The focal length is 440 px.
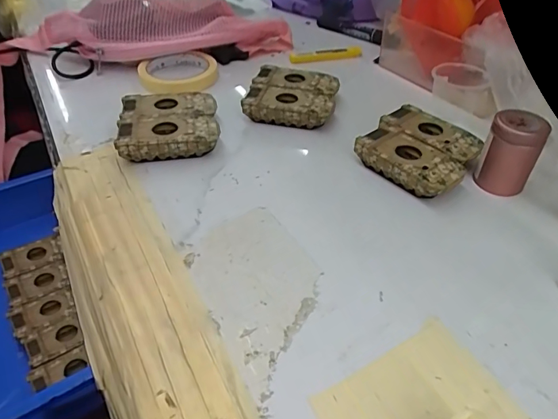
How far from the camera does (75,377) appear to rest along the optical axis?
1.463ft

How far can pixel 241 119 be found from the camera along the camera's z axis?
0.499m

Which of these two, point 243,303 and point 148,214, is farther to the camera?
point 148,214

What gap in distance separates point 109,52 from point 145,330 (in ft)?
1.342

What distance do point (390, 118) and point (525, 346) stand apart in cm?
24.9

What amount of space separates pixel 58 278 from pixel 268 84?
1.261 ft

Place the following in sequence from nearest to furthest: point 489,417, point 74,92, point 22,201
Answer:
point 489,417 → point 74,92 → point 22,201

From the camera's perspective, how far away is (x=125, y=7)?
22.41 inches

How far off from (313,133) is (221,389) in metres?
0.299

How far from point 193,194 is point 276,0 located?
521 millimetres

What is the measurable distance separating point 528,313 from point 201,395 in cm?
22.9

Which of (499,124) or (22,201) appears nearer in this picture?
(499,124)

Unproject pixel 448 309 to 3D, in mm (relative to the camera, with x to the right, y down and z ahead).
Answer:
(119, 70, 308)

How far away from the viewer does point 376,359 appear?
279mm

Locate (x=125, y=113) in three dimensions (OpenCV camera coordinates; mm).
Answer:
(-156, -97, 449)

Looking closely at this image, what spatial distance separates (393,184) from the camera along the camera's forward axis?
412 millimetres

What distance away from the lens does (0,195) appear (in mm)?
655

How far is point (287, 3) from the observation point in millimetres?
763

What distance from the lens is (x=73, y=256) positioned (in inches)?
13.67

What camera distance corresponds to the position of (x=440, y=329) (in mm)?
294

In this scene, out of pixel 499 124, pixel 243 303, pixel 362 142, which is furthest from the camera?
pixel 362 142

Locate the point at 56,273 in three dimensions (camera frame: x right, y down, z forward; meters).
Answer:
(-0.306, 0.087, 0.607)

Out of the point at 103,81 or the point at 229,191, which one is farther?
the point at 103,81
